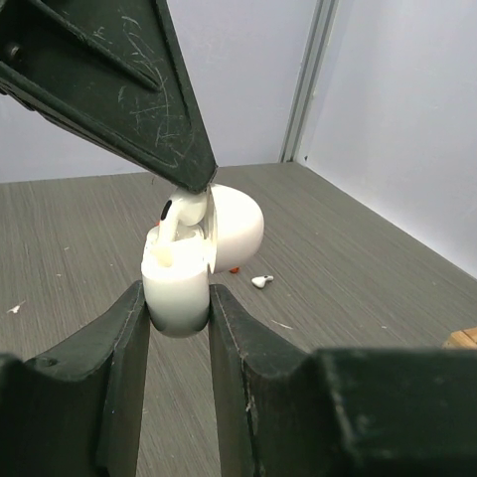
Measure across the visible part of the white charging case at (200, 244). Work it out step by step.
Physical size: about 4.9 cm
Edges: (150, 316), (238, 191)
Apparent size = sqrt((238 - 150)^2 + (316 - 191)^2) = 153 px
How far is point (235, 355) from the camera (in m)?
0.078
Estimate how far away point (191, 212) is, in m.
0.132
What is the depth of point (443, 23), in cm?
57.5
